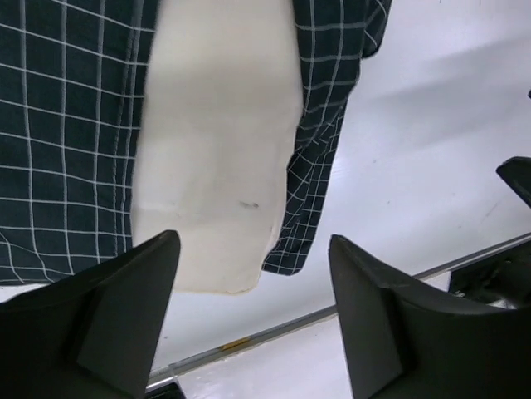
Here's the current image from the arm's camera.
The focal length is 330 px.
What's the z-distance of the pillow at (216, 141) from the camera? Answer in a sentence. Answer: Looking through the camera, the pillow is about 20.0 centimetres away.
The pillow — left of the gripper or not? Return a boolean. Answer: True
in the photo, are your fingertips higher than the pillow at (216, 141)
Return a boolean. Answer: False.
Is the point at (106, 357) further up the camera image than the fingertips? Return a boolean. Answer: False.
